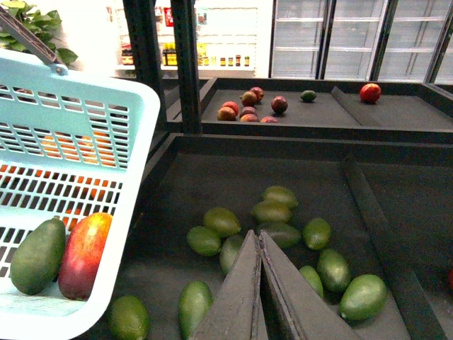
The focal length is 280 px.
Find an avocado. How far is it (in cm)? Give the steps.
Location: (37, 258)
Opposite edges: (23, 241), (58, 270)
Apparent size = sqrt((58 - 23)**2 + (270 - 241)**2) = 45 px
Actual size ~ 6.0 cm
Depth = focal length * actual size / apparent size = 280 * 6.0 / 45 = 37.3 cm
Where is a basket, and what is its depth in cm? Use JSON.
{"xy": [78, 129], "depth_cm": 41.6}
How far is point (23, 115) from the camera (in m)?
0.40
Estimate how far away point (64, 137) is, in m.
0.44
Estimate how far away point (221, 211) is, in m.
0.64
